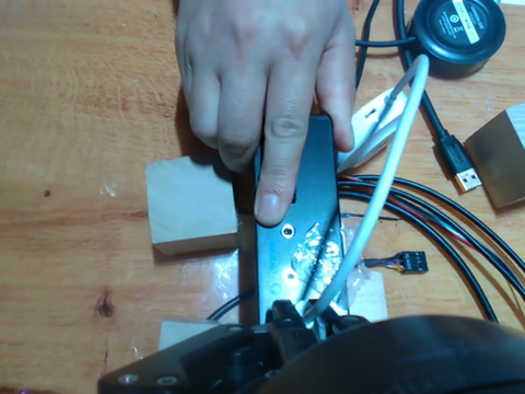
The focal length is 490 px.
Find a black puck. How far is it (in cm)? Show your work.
Location: (456, 26)
Endpoints: (418, 38), (503, 38)
Size in pixels = 503 - 418 = 85 px
Actual size ≈ 5.5 cm
Depth = focal length · actual size / size in pixels = 490 · 5.5 / 85 = 31.7 cm
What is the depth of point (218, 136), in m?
0.233
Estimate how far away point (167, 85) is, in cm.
35.0
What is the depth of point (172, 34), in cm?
36.1
